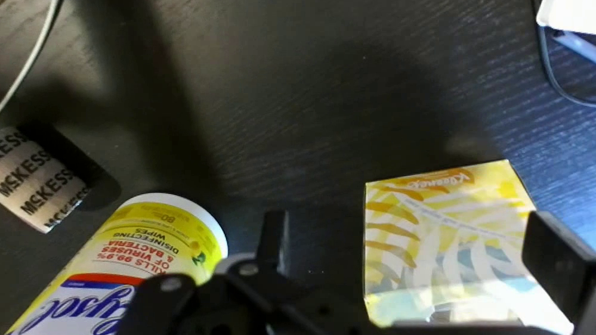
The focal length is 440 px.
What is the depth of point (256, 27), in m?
0.307
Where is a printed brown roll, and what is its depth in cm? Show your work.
Location: (10, 167)
Edge pixels: (4, 205), (44, 149)
Span in the image = sqrt((44 - 4)^2 + (205 - 149)^2) = 69 px
Real span: about 5.1 cm
Distance = focal length * real span / span in the image = 440 * 5.1 / 69 = 32.5 cm
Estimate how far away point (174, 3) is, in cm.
30.3
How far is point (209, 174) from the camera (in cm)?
37.0
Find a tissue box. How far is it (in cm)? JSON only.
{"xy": [447, 275], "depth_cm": 24.5}
